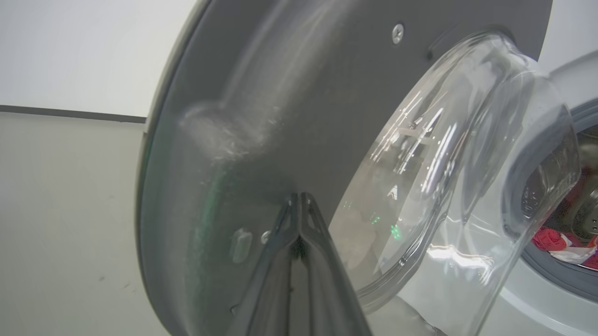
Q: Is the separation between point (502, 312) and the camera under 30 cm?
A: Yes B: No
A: B: No
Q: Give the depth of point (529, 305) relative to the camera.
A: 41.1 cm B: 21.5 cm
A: A: 41.1 cm
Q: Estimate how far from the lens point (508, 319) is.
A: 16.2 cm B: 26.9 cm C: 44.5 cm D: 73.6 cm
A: C: 44.5 cm
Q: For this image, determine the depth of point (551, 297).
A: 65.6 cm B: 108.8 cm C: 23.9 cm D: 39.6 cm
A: D: 39.6 cm
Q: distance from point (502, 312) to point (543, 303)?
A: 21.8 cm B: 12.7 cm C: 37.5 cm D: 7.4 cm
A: D: 7.4 cm
